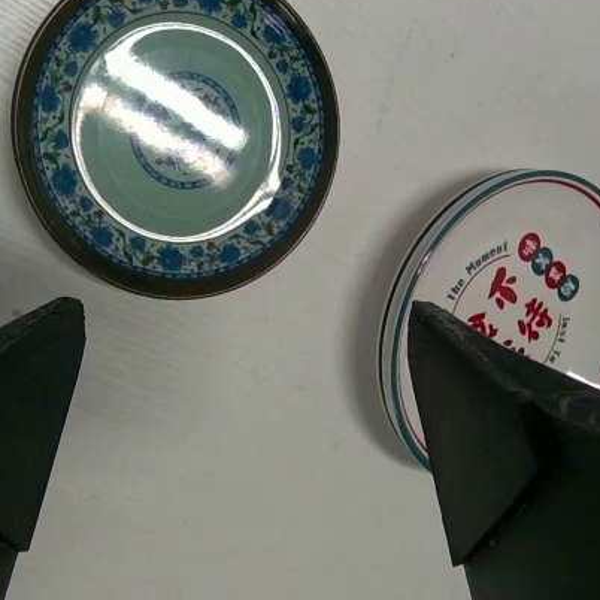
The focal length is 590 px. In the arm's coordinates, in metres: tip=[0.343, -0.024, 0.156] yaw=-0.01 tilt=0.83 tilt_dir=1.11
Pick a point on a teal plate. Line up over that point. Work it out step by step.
Teal plate: pixel (176, 106)
Going straight down, the gripper lands at: (130, 243)
Gap right in the picture ≈ 0.024 m
Gap up in the picture ≈ 0.061 m
Picture right, in the arm's axes = (cos(yaw), sin(yaw)) = (cos(-0.01), sin(-0.01)) = (1.000, -0.010)
Picture up, in the arm's axes = (-sin(yaw), cos(yaw)) = (0.010, 1.000)
Move = gap right × picture right + gap up × picture up = 0.024 × (1.000, -0.010) + 0.061 × (0.010, 1.000) = (0.025, 0.061) m
Target = tip + move = (0.343, -0.024) + (0.025, 0.061) = (0.368, 0.037) m
Distance to move = √(0.025² + 0.061²) = 0.066 m
Lined up before moving (within 0.02 m)? 0.066 ≥ 0.02, so no
